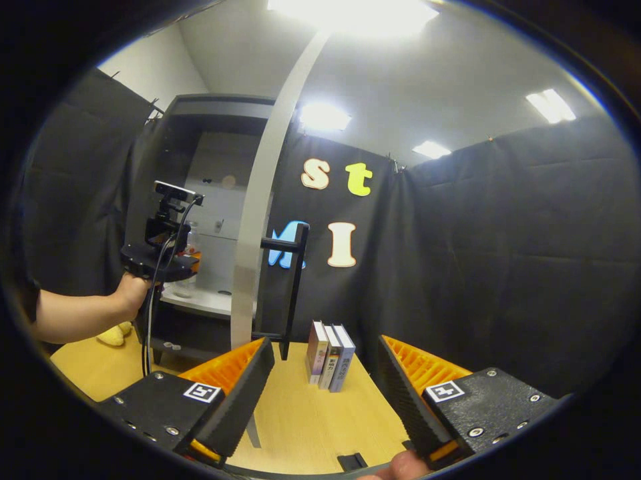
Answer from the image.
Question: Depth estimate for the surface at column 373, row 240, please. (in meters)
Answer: approx. 1.247 m

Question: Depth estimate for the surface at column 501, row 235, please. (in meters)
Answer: approx. 0.603 m

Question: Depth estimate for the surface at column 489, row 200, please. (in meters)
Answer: approx. 0.681 m

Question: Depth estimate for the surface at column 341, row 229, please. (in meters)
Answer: approx. 1.223 m

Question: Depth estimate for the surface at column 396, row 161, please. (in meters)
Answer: approx. 1.414 m

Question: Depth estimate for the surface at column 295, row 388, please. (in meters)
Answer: approx. 0.526 m

